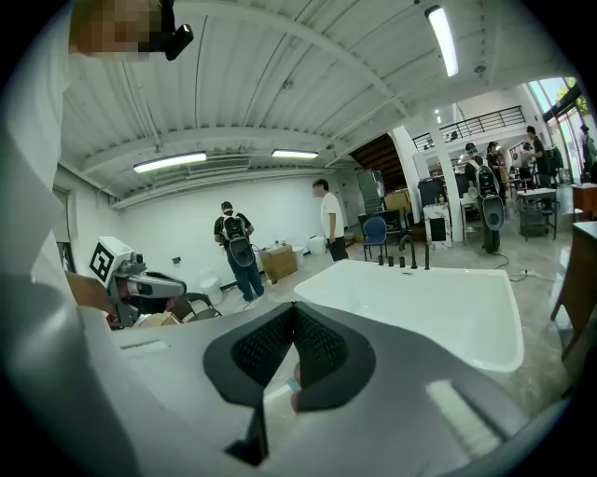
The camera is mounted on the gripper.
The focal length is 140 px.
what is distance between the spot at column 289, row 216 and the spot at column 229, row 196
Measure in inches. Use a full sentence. As the crow flies, the spot at column 289, row 216 to the spot at column 229, row 196 is 69.5 inches.
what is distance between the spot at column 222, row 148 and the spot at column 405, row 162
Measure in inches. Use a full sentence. As the crow flies, the spot at column 222, row 148 to the spot at column 405, row 162 is 155.6 inches.
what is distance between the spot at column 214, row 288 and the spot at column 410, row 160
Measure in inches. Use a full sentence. As the crow flies, the spot at column 214, row 288 to the spot at column 410, row 160 is 223.2 inches.
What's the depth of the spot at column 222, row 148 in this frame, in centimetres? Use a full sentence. From the lens, the spot at column 222, row 148 is about 233.2 centimetres away.
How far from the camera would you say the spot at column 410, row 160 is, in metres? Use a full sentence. Looking through the camera, the spot at column 410, row 160 is about 2.870 metres away.
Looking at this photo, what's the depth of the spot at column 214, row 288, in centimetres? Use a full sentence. The range from the camera to the spot at column 214, row 288 is 260.3 centimetres.
